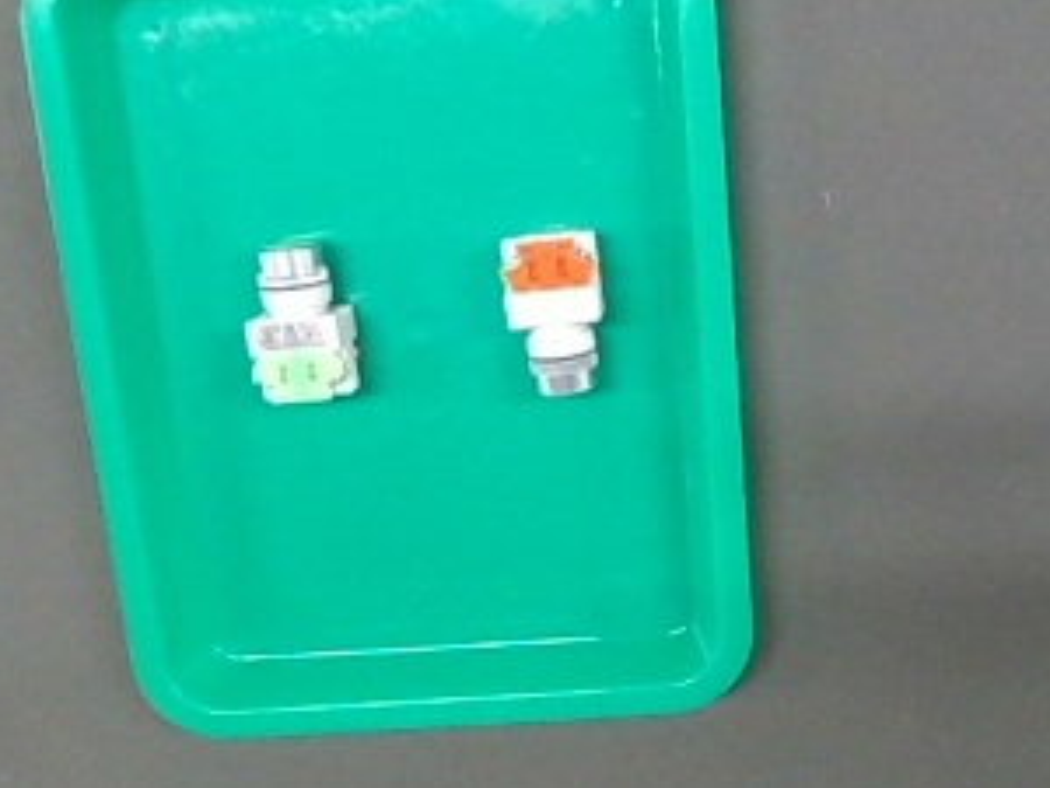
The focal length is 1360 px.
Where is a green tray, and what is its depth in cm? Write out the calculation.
Position in the image: (411, 89)
Opposite edges: (75, 342), (731, 295)
Span in pixels = sqrt((731 - 75)^2 + (342 - 295)^2) = 658 px
Real span ≈ 26.2 cm
Distance from the camera = focal length * real span / span in pixels = 1360 * 26.2 / 658 = 54.2 cm
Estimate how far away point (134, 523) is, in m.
0.55
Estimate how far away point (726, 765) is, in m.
0.61
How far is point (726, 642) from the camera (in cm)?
56.9
